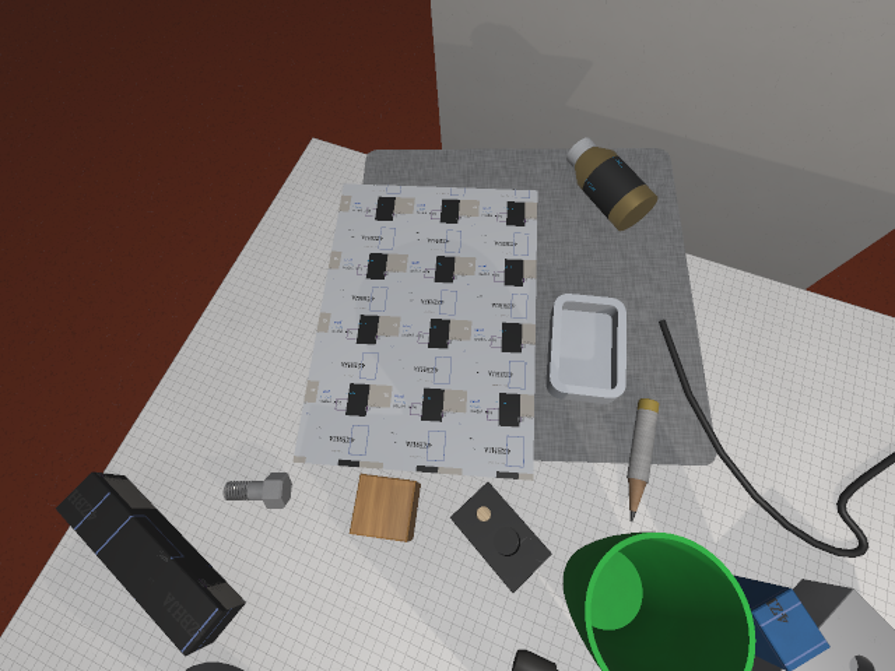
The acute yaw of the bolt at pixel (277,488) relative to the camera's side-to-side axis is 0°.
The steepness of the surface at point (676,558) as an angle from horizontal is 86°.
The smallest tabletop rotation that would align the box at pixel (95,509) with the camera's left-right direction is 38°.
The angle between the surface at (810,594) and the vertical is 0°.
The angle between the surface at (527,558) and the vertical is 90°.
